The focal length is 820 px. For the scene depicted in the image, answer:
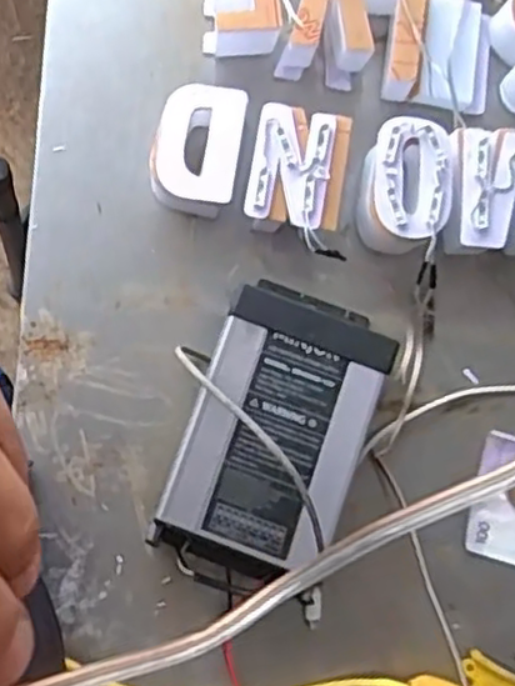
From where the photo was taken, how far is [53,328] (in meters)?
0.57

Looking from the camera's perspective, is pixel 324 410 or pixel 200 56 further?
pixel 200 56

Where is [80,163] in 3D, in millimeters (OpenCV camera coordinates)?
(-131, -133, 585)

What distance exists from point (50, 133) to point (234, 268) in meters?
0.17

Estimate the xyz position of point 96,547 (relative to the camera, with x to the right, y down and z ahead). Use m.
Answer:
(-0.109, 0.137, 0.560)

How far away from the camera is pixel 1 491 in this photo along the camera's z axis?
14.5cm

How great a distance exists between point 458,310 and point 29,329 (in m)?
0.31

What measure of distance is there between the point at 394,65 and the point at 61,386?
0.33 m

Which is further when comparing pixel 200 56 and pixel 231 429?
pixel 200 56

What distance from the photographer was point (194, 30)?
608 millimetres

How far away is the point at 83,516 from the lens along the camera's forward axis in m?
0.56

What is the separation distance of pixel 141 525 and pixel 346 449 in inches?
5.82

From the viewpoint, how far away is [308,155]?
55.9cm

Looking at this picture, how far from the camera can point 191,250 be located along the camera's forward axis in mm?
581

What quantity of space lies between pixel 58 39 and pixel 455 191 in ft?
1.03

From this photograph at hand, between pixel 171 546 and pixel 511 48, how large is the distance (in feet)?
1.41

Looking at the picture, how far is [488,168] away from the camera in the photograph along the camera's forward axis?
0.57 metres

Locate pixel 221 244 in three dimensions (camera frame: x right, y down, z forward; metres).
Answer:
(-0.026, -0.071, 0.580)

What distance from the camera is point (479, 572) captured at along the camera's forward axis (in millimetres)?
600

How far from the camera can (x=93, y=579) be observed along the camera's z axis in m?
0.56

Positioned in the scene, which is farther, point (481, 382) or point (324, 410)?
point (481, 382)
